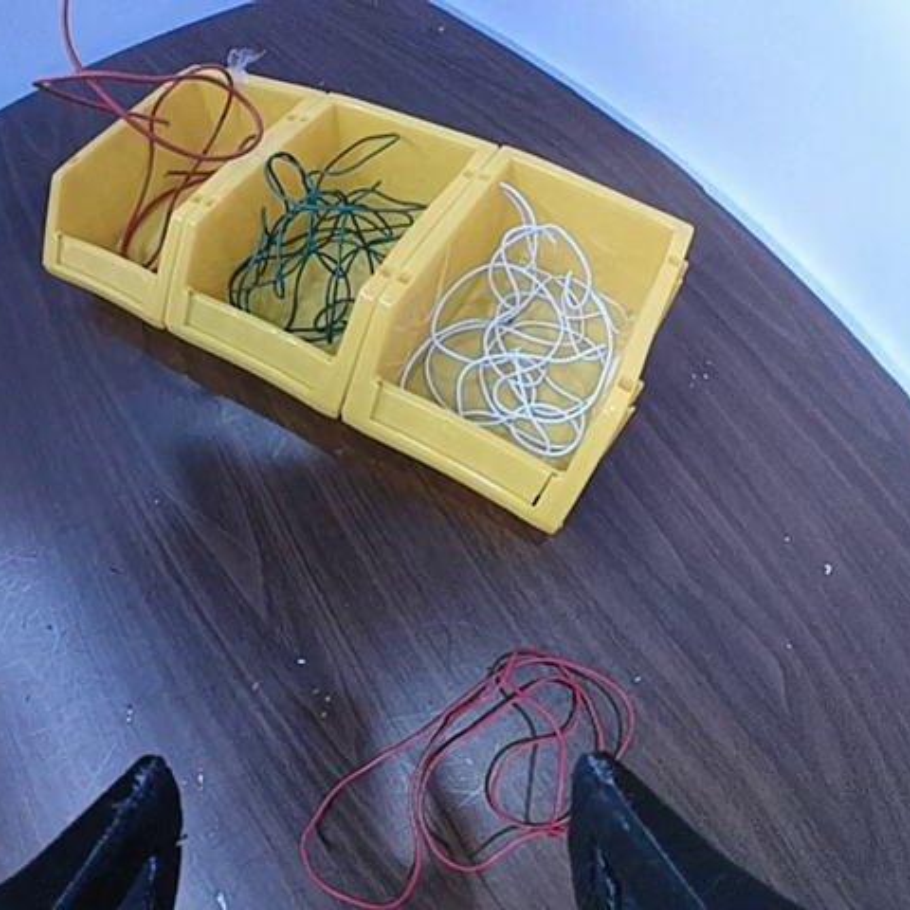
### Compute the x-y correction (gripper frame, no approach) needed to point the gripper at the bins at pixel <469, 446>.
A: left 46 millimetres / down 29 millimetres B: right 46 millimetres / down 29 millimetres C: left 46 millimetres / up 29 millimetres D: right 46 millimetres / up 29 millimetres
B: right 46 millimetres / down 29 millimetres

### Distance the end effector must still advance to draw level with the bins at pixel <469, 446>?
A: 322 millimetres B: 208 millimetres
B: 208 millimetres

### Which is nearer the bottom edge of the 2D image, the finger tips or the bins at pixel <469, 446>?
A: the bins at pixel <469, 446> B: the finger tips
B: the finger tips

